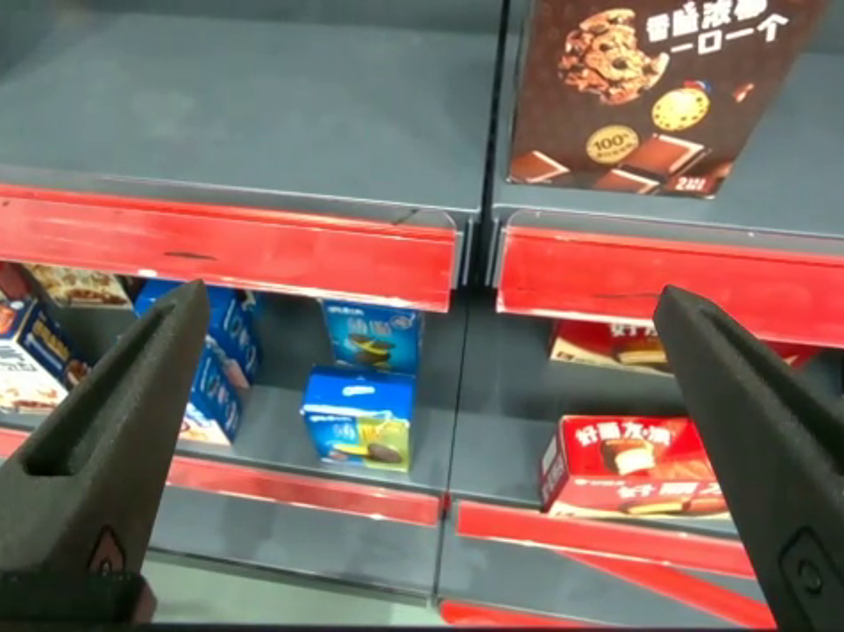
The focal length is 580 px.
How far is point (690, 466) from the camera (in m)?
0.493
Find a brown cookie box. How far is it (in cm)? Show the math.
Pixel: (736, 55)
Edge pixels: (517, 98), (773, 98)
Size in pixels = 773 − 517 = 256 px
Physical size ≈ 9.1 cm
Depth = focal length × physical size / size in pixels = 580 × 9.1 / 256 = 20.6 cm
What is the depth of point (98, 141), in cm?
30.3
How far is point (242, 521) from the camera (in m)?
0.934
